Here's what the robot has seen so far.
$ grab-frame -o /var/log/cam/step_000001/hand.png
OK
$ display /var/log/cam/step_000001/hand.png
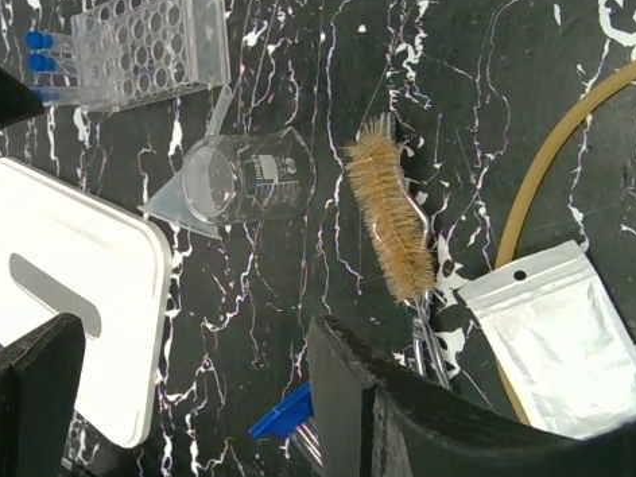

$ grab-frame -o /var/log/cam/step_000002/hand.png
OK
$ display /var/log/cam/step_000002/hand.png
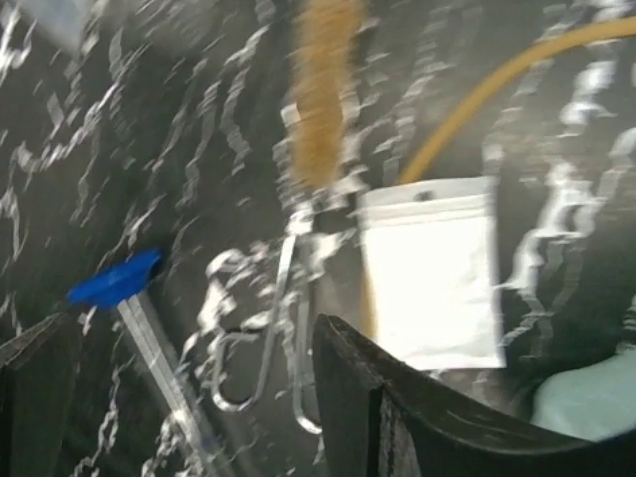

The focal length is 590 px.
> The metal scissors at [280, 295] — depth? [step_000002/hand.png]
0.320 metres from the camera.
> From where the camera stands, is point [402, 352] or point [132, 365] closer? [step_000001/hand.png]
That would be point [402, 352].
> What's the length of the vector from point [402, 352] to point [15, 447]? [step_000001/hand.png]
About 0.284 metres apart.
